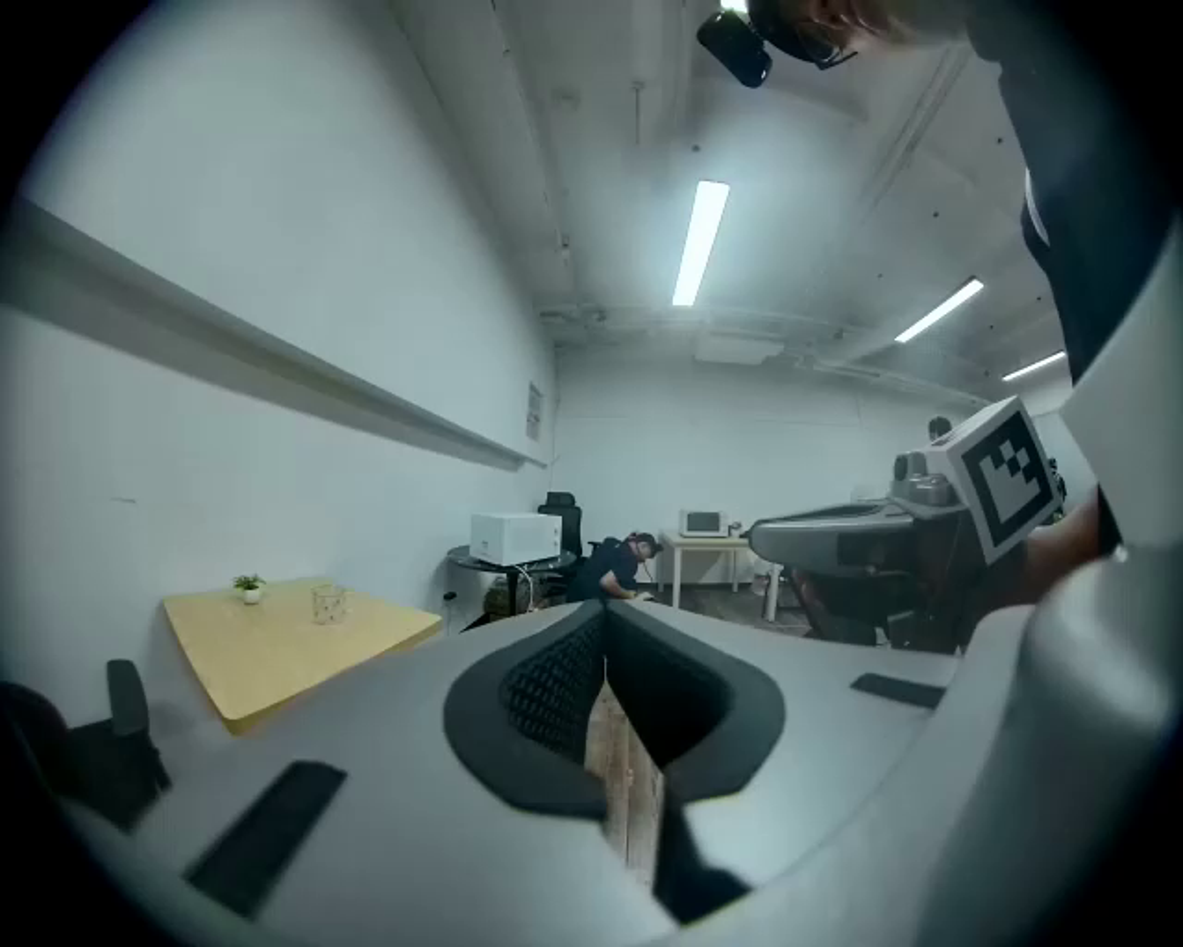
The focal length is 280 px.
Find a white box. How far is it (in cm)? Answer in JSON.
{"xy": [503, 537], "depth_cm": 131.6}
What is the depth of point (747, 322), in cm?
272.6
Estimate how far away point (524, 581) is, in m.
2.240
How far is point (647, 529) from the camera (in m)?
3.318
